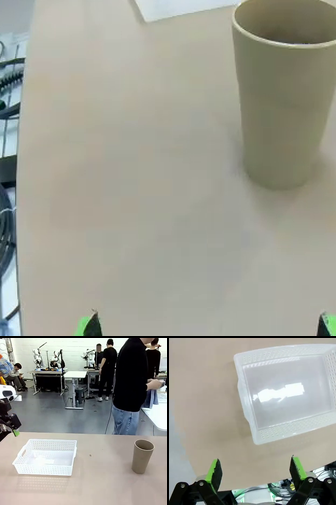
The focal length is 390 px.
What's the camera-distance offset of the spot at pixel <109, 241> beyond the cup at pixel <288, 99>? [centimeters]
Answer: ~8 cm
Looking at this photo, what's the depth of the spot at pixel <145, 143>? [centimeters]
Answer: ~41 cm
What's the z-distance of the spot at pixel <222, 260> from the camera? [centimeters]
Answer: ~31 cm
How far does the camera sit from the spot at pixel <19, 98>? [centimeters]
Answer: ~76 cm
How much distance separates the camera from the spot at pixel <138, 19>? [centimeters]
Answer: ~61 cm
How far off is the spot at pixel <57, 323> from whoever took this picture? [centimeters]
Answer: ~29 cm
